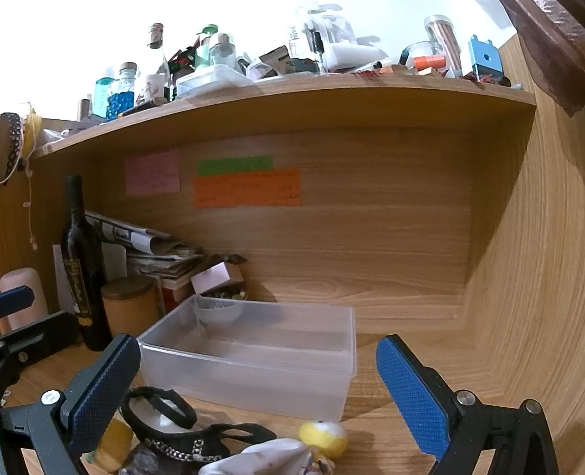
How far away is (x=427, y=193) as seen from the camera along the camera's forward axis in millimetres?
440

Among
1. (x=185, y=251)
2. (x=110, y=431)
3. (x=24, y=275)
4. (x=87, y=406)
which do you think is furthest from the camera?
(x=185, y=251)

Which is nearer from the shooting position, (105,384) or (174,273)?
(105,384)

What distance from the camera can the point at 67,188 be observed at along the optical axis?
1.064ft

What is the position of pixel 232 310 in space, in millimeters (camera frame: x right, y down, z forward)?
(-91, 111, 414)

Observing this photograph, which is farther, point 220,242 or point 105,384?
point 220,242

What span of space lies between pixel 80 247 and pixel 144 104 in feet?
0.773

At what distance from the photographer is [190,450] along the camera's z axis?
15.6 cm

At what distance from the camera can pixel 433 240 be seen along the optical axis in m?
0.451

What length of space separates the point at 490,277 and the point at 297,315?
305 millimetres

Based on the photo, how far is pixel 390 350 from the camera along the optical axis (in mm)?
97

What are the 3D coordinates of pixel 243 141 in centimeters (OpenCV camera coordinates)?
(-8.5, -17.3, 47.8)

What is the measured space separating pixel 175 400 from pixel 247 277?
1.035 ft

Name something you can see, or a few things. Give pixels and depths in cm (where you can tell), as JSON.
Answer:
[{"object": "white cloth", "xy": [260, 473], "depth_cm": 14.0}, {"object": "black chain-trimmed mask", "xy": [192, 436]}, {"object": "dark wine bottle", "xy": [83, 268], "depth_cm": 33.6}, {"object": "green-and-yellow sponge", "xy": [115, 446], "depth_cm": 14.2}, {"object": "yellow ball", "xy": [323, 439], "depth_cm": 19.2}, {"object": "wooden wall", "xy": [561, 300]}]

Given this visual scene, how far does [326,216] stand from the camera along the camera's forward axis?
0.480 meters

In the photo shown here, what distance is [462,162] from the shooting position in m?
0.414

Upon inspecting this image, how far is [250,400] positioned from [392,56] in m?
0.587

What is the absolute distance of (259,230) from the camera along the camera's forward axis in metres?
0.505
